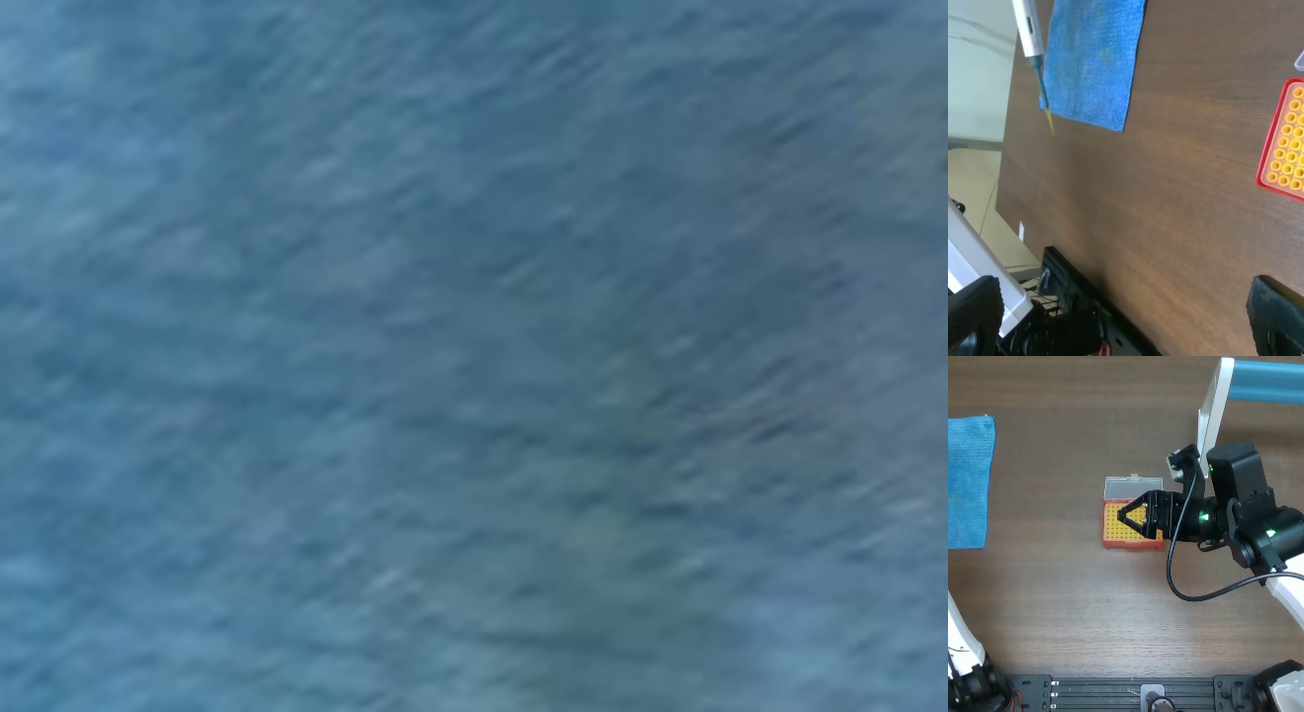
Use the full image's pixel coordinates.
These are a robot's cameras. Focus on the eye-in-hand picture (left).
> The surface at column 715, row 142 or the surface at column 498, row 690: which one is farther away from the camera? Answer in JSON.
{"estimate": "surface at column 498, row 690"}
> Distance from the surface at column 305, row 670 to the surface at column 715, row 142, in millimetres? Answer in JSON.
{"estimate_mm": 96}
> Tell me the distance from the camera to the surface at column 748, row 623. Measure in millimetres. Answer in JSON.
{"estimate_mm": 203}
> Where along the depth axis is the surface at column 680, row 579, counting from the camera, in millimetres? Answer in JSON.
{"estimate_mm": 205}
